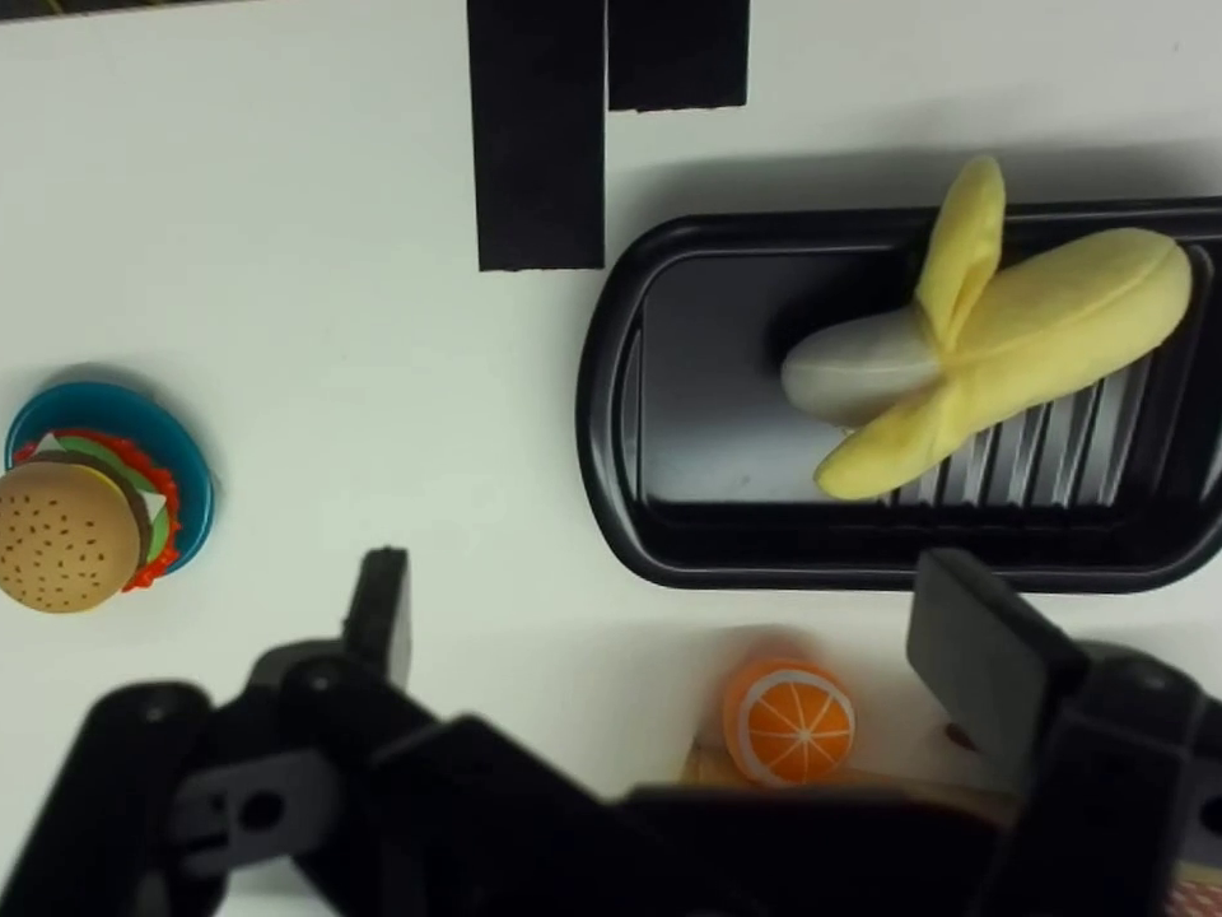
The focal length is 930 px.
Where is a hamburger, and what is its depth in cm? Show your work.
Location: (79, 511)
Opposite edges: (77, 429), (77, 610)
Size in the image = 610 - 429 = 181 px
Real size: about 7.7 cm
Depth = focal length * real size / size in the image = 930 * 7.7 / 181 = 39.6 cm
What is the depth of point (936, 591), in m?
0.151
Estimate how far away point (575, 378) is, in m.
0.392
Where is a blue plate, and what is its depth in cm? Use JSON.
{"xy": [96, 405], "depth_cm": 40.8}
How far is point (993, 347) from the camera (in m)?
0.307
